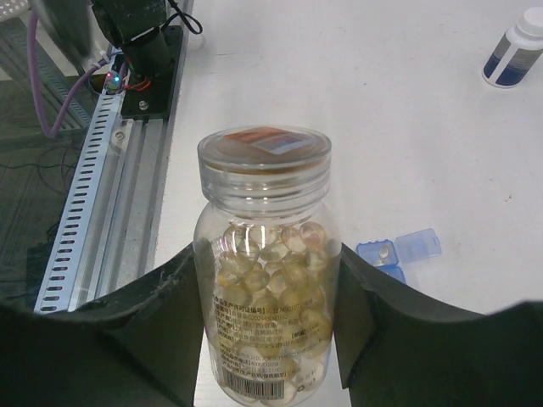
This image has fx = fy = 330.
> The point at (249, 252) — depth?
3.6 inches
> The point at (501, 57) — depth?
17.0 inches
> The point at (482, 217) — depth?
14.5 inches
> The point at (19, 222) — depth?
39.8 inches
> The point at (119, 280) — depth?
14.3 inches
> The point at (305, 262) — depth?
3.8 inches
